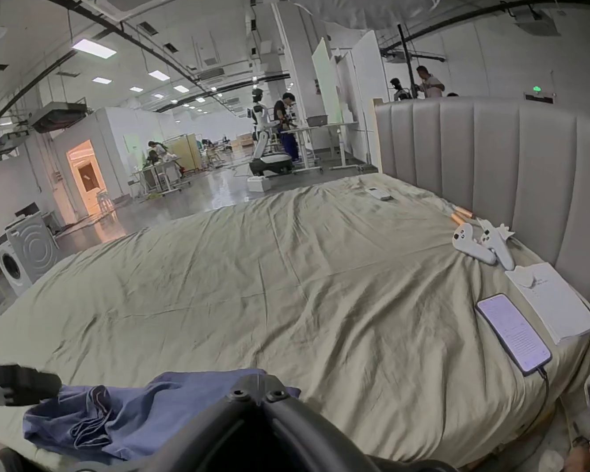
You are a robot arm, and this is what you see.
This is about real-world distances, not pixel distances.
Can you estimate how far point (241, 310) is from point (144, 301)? ~27.4 cm
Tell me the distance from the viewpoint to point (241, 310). ~45.9 cm
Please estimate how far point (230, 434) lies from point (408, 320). ~38.1 cm
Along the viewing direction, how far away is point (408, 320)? ~37.1 cm
